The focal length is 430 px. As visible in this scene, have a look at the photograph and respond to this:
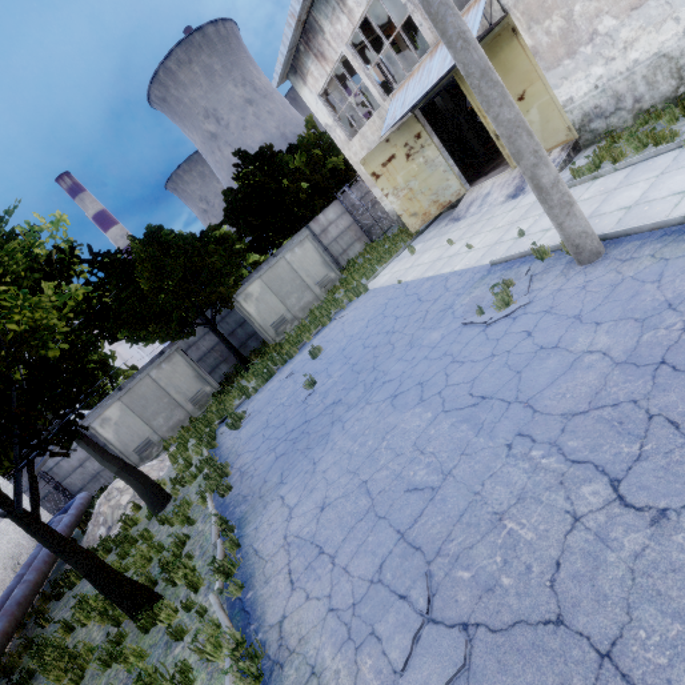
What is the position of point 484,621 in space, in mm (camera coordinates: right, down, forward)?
(1275, 2509, 3775)

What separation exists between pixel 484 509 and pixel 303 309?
19316 mm

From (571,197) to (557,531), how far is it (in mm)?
5537

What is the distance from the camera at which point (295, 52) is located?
2007 cm

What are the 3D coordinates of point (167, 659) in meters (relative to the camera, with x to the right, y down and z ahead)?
(-2.77, 5.01, 6.75)

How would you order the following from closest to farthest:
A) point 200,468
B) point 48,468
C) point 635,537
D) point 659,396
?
point 635,537
point 659,396
point 200,468
point 48,468

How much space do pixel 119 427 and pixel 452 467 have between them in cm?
1937

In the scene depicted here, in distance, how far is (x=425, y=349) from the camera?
9.30m

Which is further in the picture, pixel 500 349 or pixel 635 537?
pixel 500 349

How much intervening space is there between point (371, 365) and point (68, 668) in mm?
8577

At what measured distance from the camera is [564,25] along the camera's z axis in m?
11.1

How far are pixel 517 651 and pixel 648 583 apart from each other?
115cm

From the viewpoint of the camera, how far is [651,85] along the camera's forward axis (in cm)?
1055

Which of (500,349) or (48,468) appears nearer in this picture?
(500,349)

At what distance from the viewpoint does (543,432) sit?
5.07 metres

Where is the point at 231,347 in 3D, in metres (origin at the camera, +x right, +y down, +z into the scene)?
(-5.55, 0.25, 21.46)

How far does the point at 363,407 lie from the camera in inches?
361

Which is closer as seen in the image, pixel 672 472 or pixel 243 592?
pixel 672 472

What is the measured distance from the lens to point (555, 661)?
317 centimetres

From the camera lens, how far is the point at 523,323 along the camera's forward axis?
290 inches

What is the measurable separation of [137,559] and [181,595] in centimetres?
354

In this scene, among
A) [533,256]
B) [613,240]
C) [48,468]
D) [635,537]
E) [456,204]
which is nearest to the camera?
[635,537]

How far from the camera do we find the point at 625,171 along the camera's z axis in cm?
952
